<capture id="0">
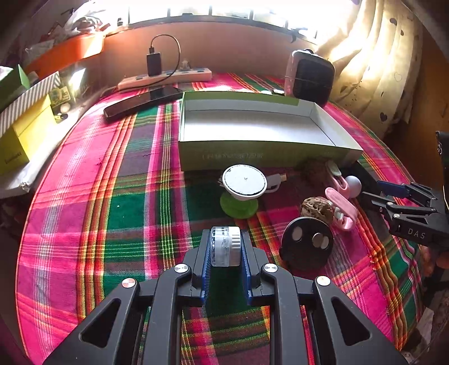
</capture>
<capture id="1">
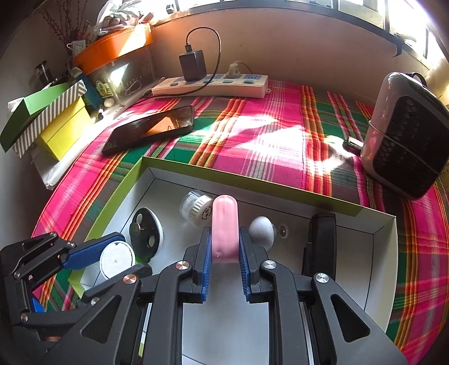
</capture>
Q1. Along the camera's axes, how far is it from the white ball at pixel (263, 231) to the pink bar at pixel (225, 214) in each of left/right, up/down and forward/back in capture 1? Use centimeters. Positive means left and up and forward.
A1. [2.6, 1.2, 0.2]

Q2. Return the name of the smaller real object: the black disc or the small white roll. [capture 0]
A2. small white roll

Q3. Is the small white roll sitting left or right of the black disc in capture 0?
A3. left

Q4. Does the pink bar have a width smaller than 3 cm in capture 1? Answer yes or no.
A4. yes

